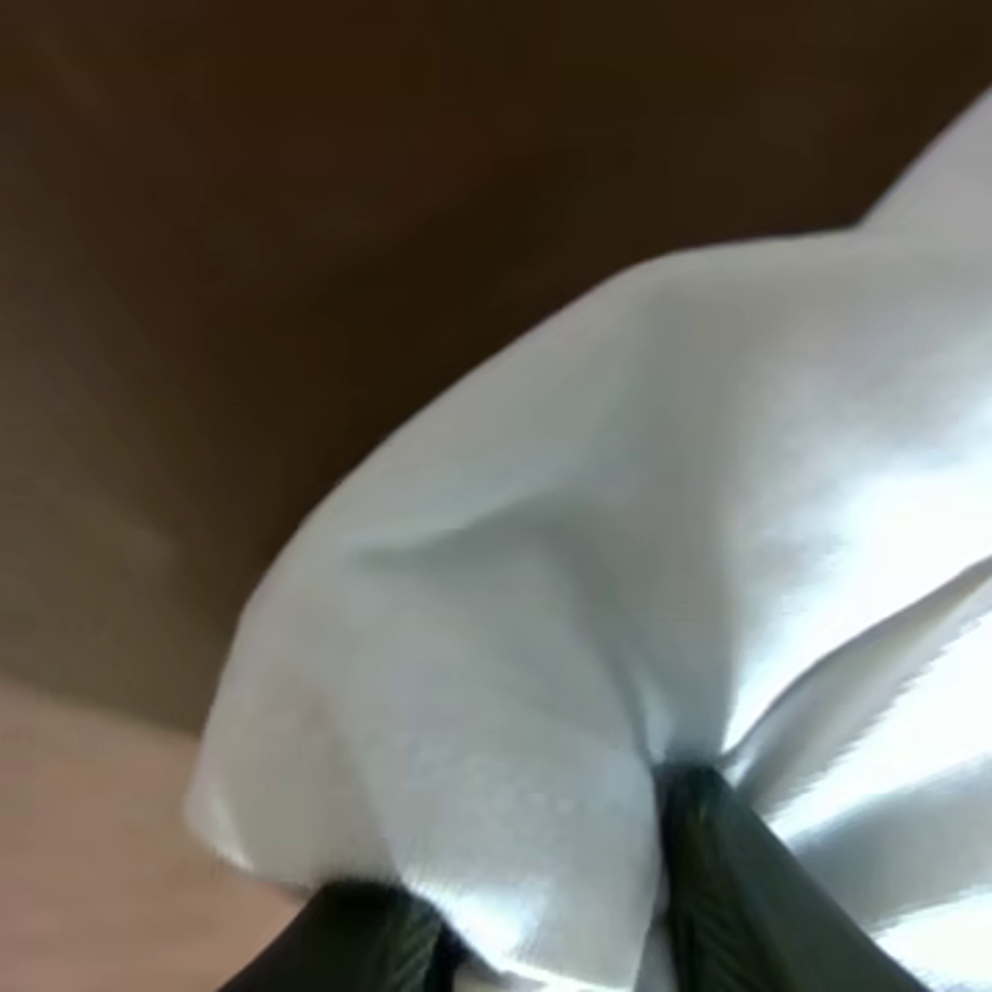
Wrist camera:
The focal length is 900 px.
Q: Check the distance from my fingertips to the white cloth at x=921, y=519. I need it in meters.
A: 0.048 m
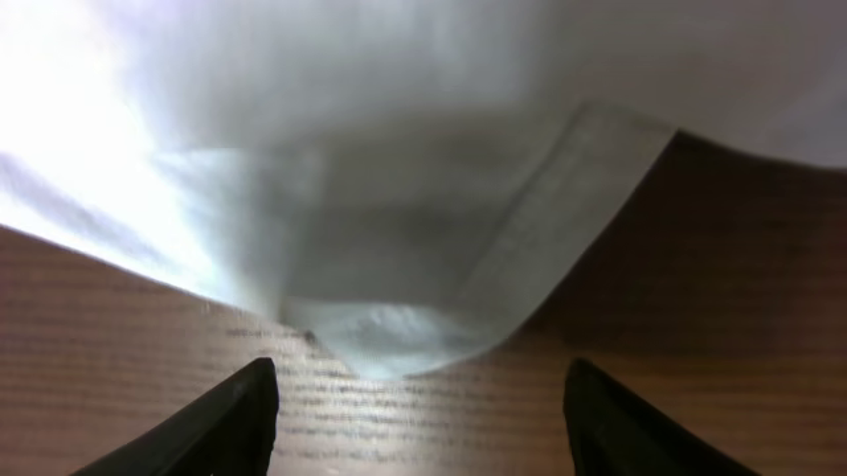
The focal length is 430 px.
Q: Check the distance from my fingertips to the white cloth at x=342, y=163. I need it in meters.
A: 0.055 m
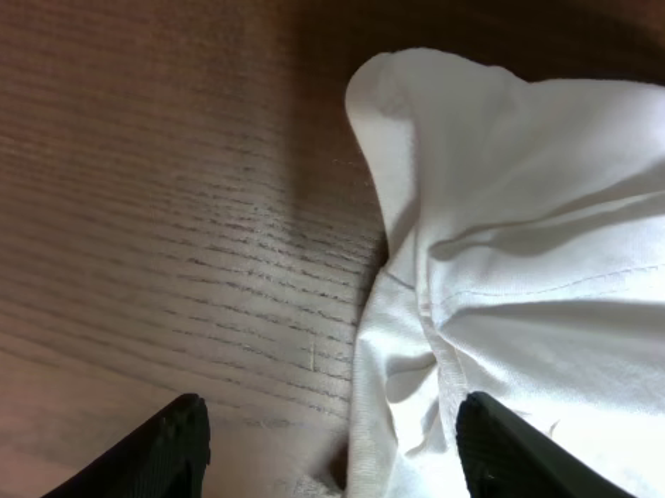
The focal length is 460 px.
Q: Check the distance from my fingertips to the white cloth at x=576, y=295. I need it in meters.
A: 0.084 m
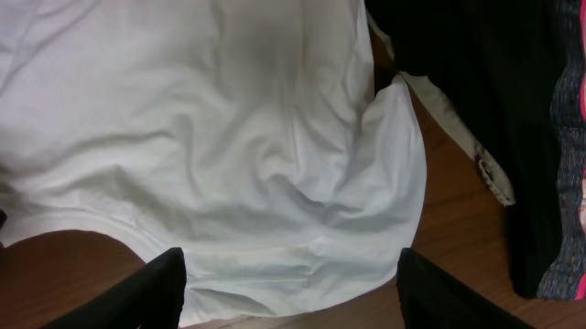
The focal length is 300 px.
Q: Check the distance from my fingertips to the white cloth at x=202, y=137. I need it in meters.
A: 0.223 m
